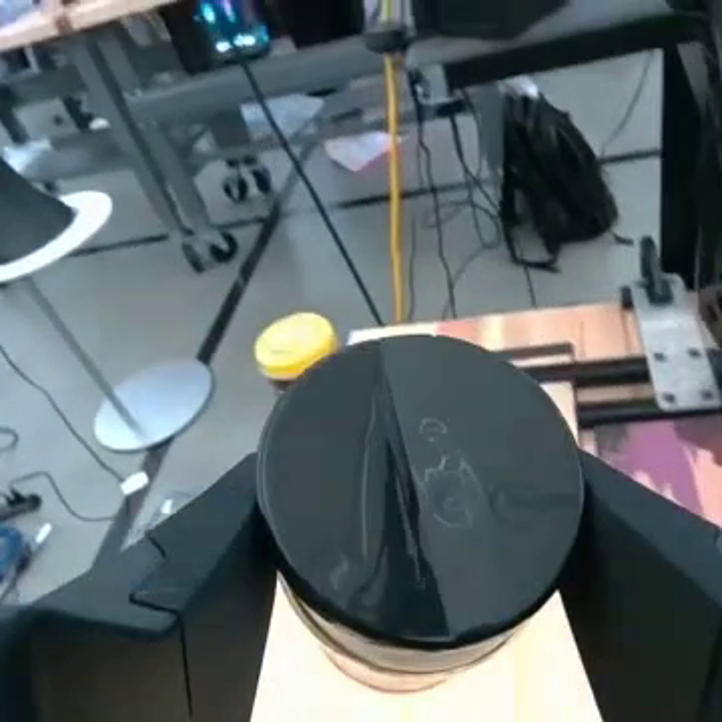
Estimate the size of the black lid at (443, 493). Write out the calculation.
Actual size ≈ 4.3 cm
Edges: (259, 493), (582, 493)
Size in the image = 582 - 259 = 323 px
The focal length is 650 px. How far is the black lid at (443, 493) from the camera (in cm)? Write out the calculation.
Distance = focal length × actual size / size in the image = 650 × 4.3 / 323 = 8.7 cm
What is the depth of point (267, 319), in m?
2.288
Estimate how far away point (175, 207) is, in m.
2.577
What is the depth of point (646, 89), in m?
2.705
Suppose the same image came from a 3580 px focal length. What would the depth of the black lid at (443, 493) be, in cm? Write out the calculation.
Distance = focal length × actual size / size in the image = 3580 × 4.3 / 323 = 47.7 cm
